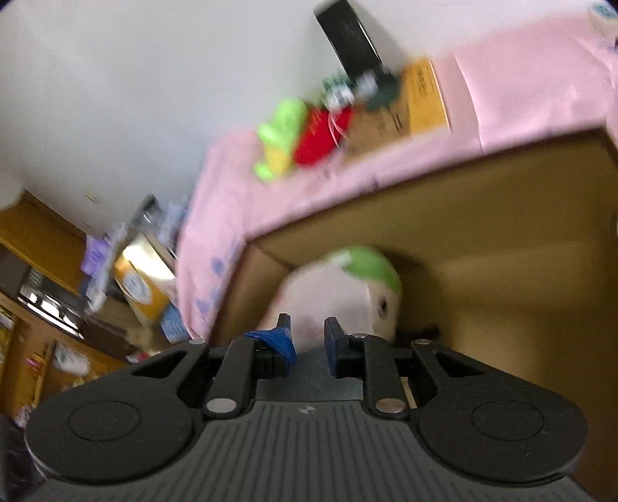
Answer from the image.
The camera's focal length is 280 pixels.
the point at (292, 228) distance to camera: 26.2 centimeters
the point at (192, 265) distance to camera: 64.3 centimeters
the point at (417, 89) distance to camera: 40.3 centimeters
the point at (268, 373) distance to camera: 10.0 centimeters
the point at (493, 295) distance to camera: 19.7 centimeters
